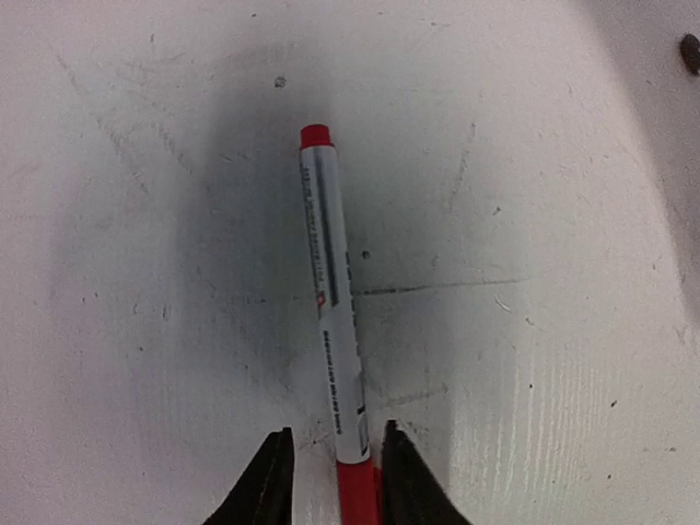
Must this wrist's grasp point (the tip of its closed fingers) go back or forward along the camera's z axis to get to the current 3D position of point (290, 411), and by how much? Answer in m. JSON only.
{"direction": "forward", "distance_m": 0.019}

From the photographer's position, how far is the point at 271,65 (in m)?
0.121

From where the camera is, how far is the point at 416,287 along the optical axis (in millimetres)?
114

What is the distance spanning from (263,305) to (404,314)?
1.74 inches

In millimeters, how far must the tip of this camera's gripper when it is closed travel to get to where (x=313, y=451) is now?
23

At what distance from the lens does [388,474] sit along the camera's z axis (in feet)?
0.235

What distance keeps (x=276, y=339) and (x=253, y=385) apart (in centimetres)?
1.7

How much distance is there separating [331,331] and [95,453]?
0.366 ft

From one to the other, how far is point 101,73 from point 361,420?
0.555 feet

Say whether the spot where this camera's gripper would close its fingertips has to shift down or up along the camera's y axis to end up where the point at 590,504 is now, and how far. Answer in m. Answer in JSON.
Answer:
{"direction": "down", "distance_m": 0.051}

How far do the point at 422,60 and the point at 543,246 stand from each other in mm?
78

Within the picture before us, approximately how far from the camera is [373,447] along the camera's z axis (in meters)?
0.110

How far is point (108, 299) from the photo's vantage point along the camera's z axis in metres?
0.117

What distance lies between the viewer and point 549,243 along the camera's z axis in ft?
0.375

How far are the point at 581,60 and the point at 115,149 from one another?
19.2 cm

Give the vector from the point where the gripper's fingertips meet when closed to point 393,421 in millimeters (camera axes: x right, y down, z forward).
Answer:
(16, 1, 17)

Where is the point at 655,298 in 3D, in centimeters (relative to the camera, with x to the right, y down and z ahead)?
(12.6, 1.7, 11.1)

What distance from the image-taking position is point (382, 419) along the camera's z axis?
0.111 metres

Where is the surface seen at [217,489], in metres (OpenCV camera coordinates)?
(-0.044, 0.084, 0.111)

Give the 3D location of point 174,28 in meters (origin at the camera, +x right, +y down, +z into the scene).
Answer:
(-0.069, -0.094, 0.124)

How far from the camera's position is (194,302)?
116 mm

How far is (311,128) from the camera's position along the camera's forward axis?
0.114 m
